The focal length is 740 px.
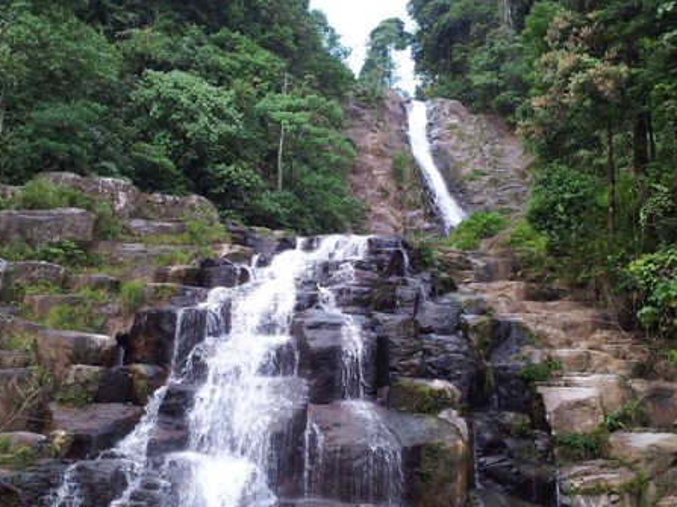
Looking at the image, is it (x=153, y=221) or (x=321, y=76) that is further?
(x=321, y=76)

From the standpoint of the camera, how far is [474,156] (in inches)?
1318

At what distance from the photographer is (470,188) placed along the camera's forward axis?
31.8 m

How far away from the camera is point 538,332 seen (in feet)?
47.9

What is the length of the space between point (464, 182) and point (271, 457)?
23.1 metres

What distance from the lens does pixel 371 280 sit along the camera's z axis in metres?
15.7

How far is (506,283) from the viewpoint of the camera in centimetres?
1780

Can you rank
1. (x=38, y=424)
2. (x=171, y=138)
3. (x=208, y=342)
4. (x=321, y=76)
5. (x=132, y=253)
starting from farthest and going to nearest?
(x=321, y=76)
(x=171, y=138)
(x=132, y=253)
(x=208, y=342)
(x=38, y=424)

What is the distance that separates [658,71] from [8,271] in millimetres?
13446

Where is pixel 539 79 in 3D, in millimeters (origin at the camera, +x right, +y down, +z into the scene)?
(4491, -3878, 16873)

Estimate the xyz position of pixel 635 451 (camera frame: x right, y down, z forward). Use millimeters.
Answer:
(4584, 3072, 11457)

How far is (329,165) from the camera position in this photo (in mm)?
26643

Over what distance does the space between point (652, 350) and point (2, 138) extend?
645 inches

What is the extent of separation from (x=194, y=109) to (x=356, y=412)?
13302 mm

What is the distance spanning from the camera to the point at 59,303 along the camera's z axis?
1399 centimetres

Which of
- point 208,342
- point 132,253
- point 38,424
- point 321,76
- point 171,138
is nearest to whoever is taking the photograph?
point 38,424

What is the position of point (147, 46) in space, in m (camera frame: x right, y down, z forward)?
(-6.18, -6.70, 24.04)

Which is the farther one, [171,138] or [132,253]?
[171,138]

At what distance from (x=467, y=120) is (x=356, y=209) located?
11606 millimetres

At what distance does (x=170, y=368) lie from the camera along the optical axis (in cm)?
1324

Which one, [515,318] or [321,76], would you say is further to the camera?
[321,76]

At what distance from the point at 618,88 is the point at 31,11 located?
51.8 feet

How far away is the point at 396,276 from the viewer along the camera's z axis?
17.1 meters
